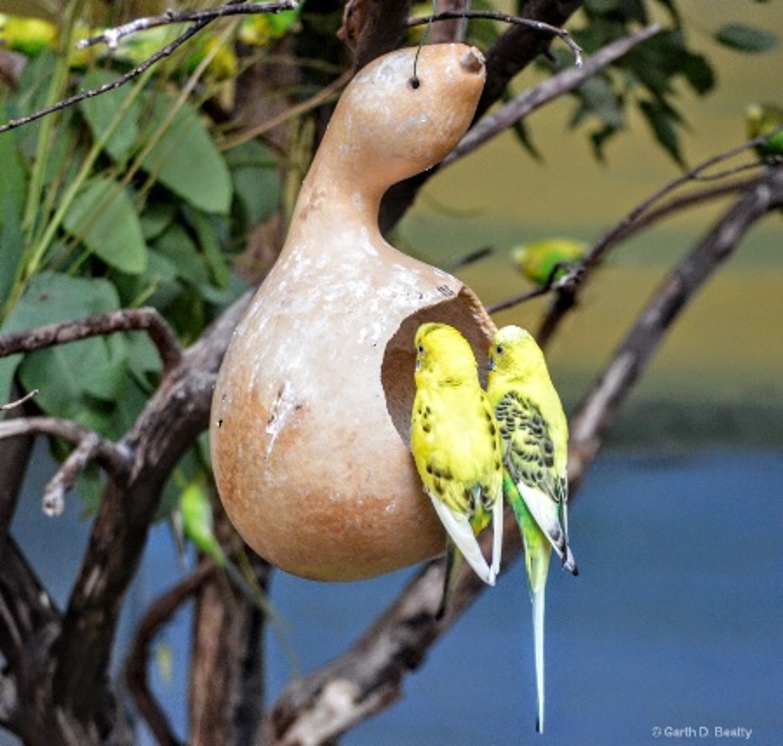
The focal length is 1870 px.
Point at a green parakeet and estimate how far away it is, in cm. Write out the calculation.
Pixel: (533, 466)
Endpoints: (515, 327), (540, 731)
Size in pixels = √((540 - 515)² + (731 - 327)²) = 405 px
True size ≈ 25.7 cm
Depth = focal length · true size / size in pixels = 1870 · 25.7 / 405 = 118.7 cm
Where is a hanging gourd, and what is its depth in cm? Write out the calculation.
Pixel: (347, 341)
Endpoints: (300, 571), (409, 49)
Size in pixels = √((409 - 300)² + (571 - 49)²) = 533 px
True size ≈ 35.7 cm
Depth = focal length · true size / size in pixels = 1870 · 35.7 / 533 = 125.3 cm
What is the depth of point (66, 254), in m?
1.797
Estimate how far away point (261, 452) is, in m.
1.245
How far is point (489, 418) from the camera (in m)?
1.170
